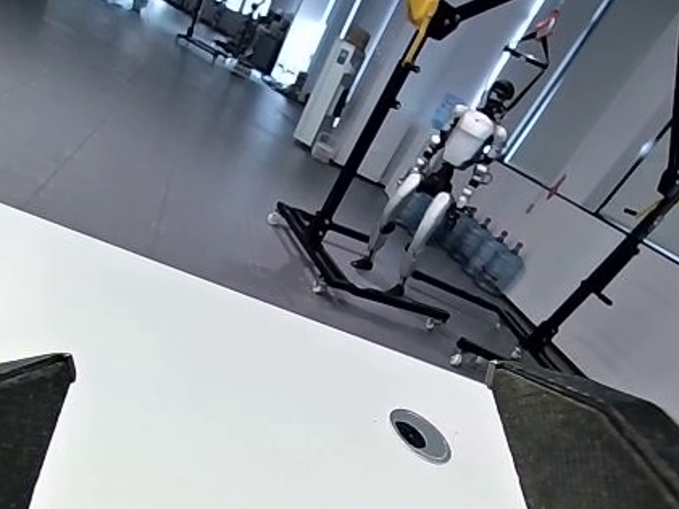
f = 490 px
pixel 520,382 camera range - 3.5 in.
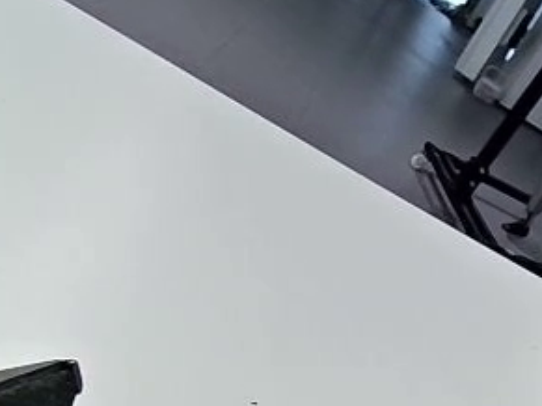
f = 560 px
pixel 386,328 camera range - 12.6 in.
